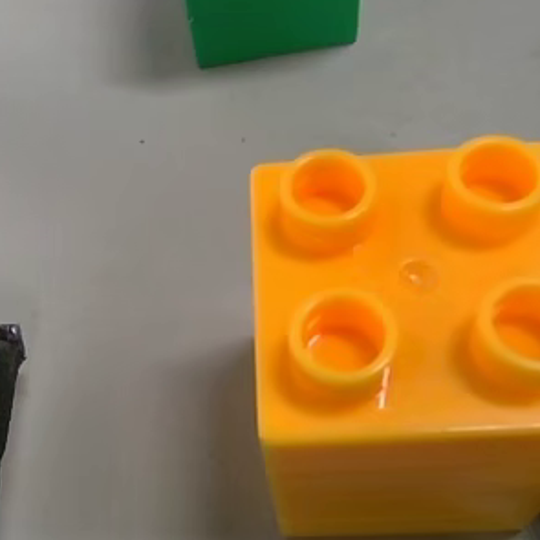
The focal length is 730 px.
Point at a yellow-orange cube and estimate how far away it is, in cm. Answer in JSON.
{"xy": [429, 334], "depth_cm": 7.1}
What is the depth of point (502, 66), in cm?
13.0
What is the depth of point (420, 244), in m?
0.077
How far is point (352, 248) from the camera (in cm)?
7.8
